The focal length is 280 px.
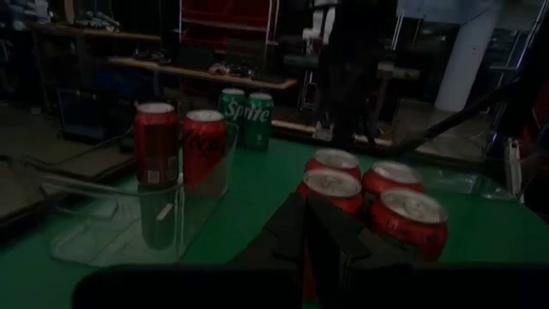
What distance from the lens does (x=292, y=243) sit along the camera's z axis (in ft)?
0.215

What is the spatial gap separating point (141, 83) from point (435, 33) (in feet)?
12.743

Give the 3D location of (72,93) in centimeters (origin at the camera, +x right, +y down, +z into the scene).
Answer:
(-185.1, -58.0, 249.5)

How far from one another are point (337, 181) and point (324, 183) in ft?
0.050

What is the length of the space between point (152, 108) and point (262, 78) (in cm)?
221.9

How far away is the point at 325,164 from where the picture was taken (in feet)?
1.000

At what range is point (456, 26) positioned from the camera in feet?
12.470

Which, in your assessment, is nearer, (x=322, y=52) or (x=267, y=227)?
(x=267, y=227)

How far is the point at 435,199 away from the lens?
53.5cm

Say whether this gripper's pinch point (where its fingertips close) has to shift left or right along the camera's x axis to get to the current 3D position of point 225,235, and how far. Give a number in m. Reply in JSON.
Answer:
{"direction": "left", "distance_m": 0.077}

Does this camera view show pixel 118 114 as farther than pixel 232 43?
No

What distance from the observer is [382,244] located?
0.213 ft

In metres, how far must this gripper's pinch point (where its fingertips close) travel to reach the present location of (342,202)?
0.143

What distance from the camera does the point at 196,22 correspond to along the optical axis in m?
3.545

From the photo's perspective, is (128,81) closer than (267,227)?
No

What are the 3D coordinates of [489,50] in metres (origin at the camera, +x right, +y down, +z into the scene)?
(2.931, -1.470, 3.780)

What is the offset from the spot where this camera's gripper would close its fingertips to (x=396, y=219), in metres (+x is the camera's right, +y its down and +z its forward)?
(0.087, 0.031, 0.114)

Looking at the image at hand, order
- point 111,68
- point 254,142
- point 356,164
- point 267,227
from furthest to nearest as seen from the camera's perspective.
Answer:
point 111,68, point 254,142, point 356,164, point 267,227

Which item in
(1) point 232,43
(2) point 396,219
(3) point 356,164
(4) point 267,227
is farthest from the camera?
(1) point 232,43

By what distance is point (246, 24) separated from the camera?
3464 millimetres

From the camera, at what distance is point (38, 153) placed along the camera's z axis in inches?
90.76

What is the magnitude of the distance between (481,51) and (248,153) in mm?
4440

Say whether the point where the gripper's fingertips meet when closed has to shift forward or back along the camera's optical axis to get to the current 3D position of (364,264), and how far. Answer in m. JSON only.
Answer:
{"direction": "back", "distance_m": 0.054}

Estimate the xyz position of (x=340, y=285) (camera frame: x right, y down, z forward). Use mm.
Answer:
(15, 30, 64)

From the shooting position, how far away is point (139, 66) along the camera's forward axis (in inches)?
106.76

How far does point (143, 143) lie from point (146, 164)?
3.3 centimetres

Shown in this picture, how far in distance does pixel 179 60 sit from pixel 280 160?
2531 millimetres
